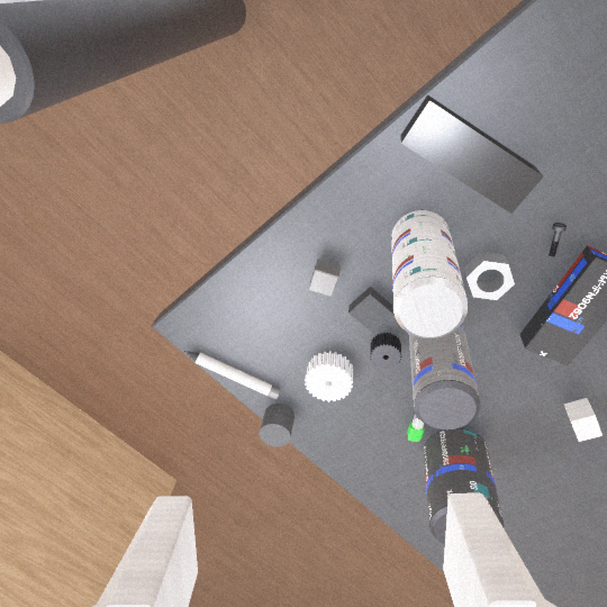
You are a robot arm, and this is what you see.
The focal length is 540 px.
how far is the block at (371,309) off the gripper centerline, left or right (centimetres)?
5.3 centimetres to the right
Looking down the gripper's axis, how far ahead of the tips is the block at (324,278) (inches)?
approximately 14.9 inches
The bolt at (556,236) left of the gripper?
no
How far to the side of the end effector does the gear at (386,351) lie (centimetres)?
7.0 centimetres to the right
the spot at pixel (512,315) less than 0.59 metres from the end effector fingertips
yes
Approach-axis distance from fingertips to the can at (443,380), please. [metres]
approximately 0.275 metres
